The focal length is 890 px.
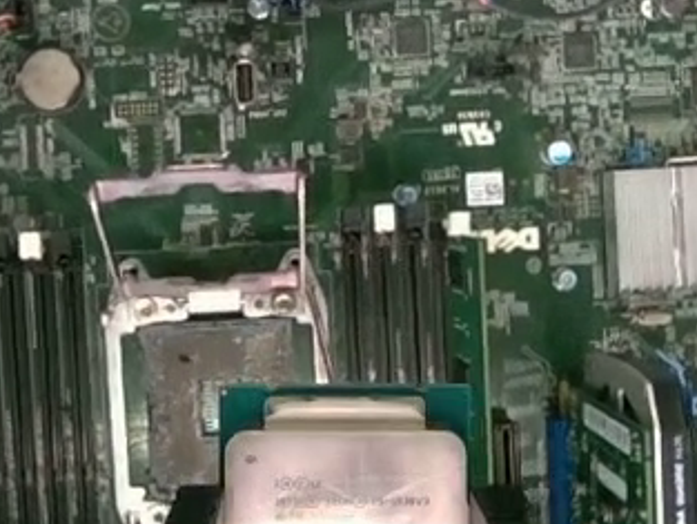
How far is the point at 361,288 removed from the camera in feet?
0.990

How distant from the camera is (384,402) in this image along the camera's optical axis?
16.8 cm

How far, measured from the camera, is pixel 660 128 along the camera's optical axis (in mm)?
309

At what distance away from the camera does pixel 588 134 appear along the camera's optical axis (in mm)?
308

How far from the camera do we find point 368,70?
0.298 metres

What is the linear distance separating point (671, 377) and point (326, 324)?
110 millimetres

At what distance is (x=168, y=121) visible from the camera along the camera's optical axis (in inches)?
11.57

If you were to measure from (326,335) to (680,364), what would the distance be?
4.73 inches

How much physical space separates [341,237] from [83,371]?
9.8cm

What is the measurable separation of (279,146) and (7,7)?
0.098 meters

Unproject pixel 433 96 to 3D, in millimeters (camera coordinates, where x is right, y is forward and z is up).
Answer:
(29, 301, 57)

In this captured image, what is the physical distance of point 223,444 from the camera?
16.1 cm

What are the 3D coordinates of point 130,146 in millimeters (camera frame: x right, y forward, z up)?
(-74, 293, 39)

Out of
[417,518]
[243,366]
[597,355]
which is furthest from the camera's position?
[243,366]

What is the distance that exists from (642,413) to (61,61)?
20.8 cm

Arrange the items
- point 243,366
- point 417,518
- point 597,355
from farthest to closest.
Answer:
point 243,366
point 597,355
point 417,518

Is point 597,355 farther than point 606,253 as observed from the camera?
No

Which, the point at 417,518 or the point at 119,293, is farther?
the point at 119,293

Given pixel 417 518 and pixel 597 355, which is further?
pixel 597 355

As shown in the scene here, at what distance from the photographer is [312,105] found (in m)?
0.298

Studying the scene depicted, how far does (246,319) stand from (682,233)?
150mm

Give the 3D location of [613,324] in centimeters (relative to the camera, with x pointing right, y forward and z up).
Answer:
(9.1, 31.5, -2.1)

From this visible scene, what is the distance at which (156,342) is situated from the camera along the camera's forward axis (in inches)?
11.65
